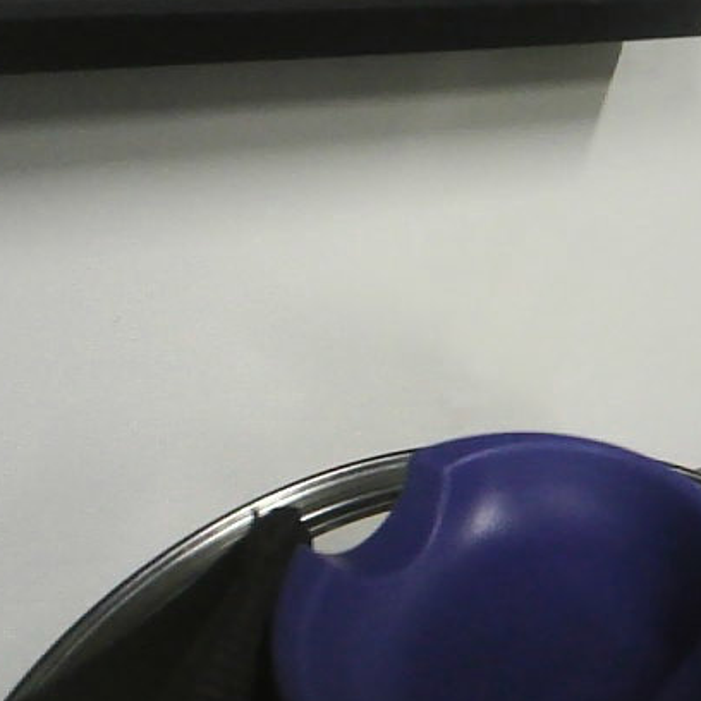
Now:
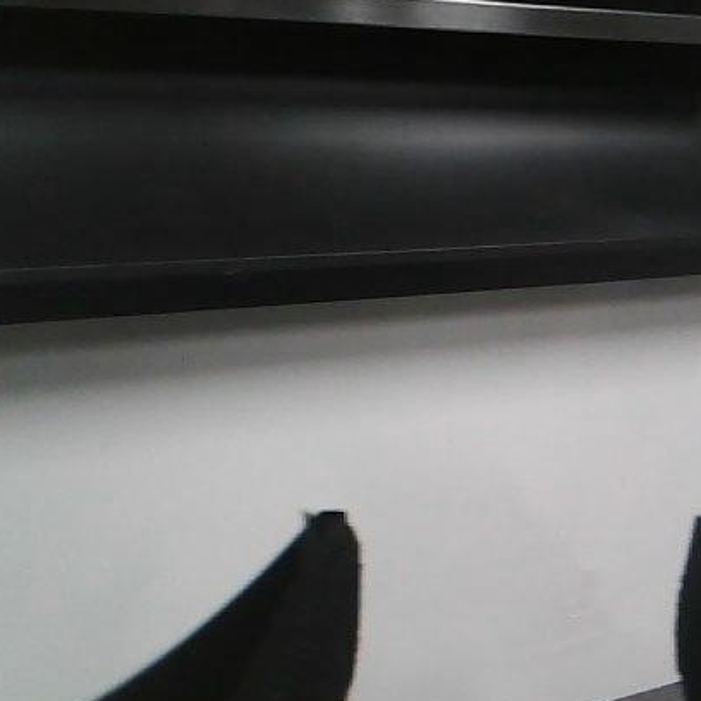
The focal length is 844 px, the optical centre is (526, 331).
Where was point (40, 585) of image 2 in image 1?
out of view
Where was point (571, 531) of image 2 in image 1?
[441, 364]
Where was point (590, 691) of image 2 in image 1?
hidden
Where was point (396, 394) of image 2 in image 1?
[203, 207]
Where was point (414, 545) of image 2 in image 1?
[251, 389]
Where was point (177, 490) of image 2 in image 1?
out of view
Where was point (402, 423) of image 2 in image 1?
[217, 244]
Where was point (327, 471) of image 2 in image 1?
[123, 306]
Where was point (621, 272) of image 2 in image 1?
[472, 36]
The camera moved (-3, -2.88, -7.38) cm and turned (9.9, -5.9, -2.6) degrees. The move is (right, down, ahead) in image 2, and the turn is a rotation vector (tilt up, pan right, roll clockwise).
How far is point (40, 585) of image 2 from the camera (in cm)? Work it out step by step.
Same point in image 1: out of view, so can't triangulate
Depth by eye: about 41.7 cm
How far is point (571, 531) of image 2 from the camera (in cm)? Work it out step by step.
Same point in image 1: (441, 364)
Lens distortion: small
Without the rotation = (441, 364) rotated by (-9.9, 5.9, 2.6) degrees = (523, 510)
Parallax in x = 523 - 571 = -48 px
Pixels from centre = 523 - 526 = -3 px
Depth = (focal length * move right - pixels from centre * move ahead) / parallax = (844 * (-3) - (-3) * (-7.38)) / (-48) = (-2532 - 22.14) / (-48) = -2554.14 / (-48) = 53.2 cm
